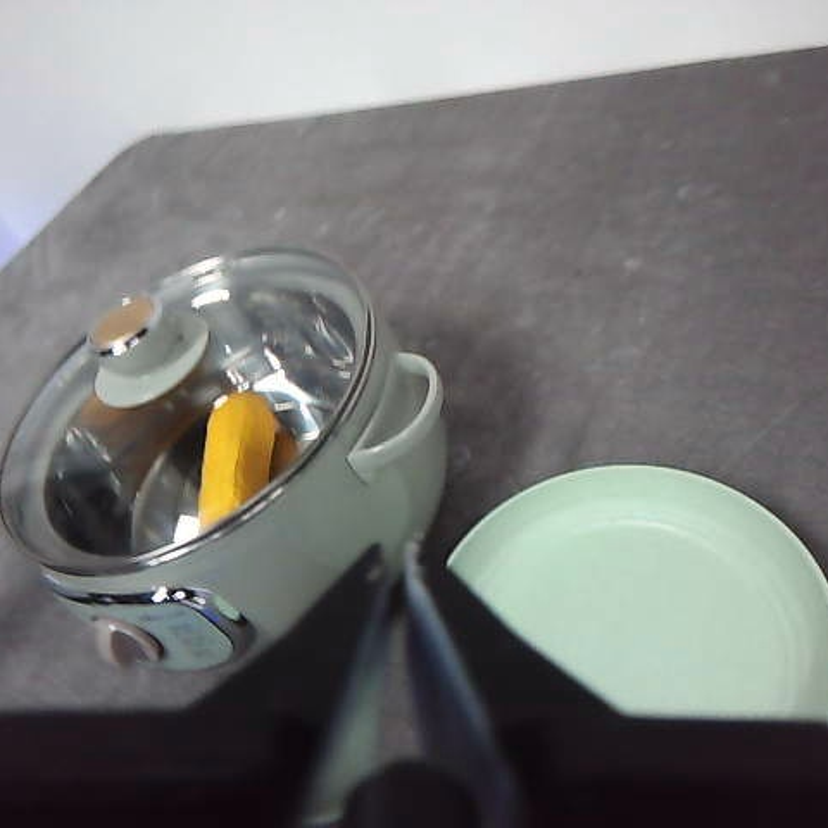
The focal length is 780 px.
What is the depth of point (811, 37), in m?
0.652
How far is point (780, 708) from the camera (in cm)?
34.7
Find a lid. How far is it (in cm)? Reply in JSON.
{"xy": [99, 483], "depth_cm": 48.2}
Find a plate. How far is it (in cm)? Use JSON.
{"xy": [654, 582], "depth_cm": 40.4}
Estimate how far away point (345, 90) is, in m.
0.910
